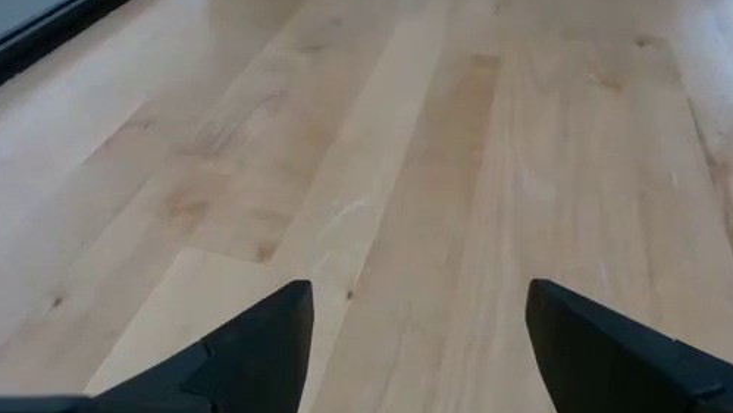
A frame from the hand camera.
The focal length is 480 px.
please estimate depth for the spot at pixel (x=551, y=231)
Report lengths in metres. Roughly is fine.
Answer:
0.26
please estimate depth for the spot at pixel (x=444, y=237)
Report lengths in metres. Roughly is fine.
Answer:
0.25
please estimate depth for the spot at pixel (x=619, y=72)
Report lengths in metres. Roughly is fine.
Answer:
0.37
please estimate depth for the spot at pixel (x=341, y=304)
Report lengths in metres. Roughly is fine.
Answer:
0.23
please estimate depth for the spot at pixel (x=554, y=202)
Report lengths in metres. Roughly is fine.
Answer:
0.27
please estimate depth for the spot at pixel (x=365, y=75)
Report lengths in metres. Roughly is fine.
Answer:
0.37
